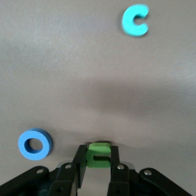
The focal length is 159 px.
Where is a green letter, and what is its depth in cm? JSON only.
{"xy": [98, 154], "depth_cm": 15.2}
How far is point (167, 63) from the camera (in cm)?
14.9
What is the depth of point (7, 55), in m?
0.148
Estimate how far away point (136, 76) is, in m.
0.152
